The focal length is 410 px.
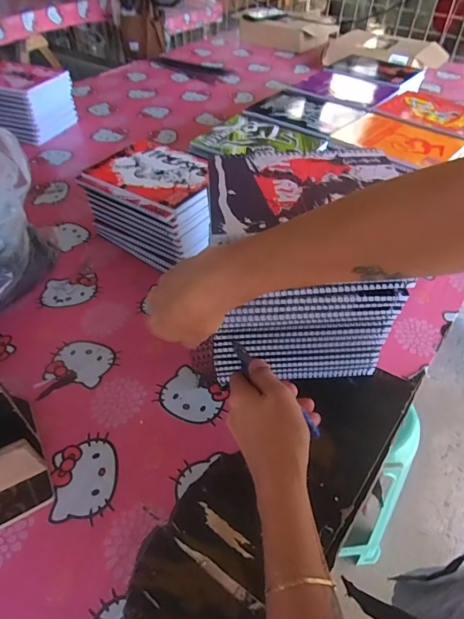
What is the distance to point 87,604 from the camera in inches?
14.52

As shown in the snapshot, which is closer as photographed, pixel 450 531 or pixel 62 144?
pixel 62 144

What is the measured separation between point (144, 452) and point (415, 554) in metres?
1.067

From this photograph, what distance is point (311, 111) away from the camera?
0.840m

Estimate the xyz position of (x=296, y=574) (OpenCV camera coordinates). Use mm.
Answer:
(43, 177, 274)

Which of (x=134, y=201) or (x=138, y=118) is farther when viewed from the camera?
(x=138, y=118)

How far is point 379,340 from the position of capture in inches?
18.80

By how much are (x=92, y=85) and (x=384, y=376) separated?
1267 mm

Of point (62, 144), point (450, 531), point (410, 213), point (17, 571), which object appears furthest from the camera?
point (450, 531)

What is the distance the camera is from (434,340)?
0.578 m

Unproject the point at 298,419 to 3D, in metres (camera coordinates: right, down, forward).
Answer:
(0.055, 0.090, 0.338)

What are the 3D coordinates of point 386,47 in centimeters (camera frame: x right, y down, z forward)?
(49.1, -83.1, 130.2)

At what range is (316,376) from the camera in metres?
0.527

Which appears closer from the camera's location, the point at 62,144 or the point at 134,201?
the point at 134,201

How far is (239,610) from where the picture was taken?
365 millimetres

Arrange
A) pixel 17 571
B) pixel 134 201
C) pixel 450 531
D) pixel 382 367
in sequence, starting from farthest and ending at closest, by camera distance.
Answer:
pixel 450 531 → pixel 134 201 → pixel 382 367 → pixel 17 571

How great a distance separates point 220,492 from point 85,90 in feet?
4.187

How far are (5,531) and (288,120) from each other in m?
0.789

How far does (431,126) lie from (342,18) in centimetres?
119.6

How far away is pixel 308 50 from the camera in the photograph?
4.876 feet

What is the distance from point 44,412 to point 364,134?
2.365 ft

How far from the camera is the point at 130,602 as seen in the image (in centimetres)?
37.1

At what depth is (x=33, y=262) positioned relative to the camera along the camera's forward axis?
24.70 inches
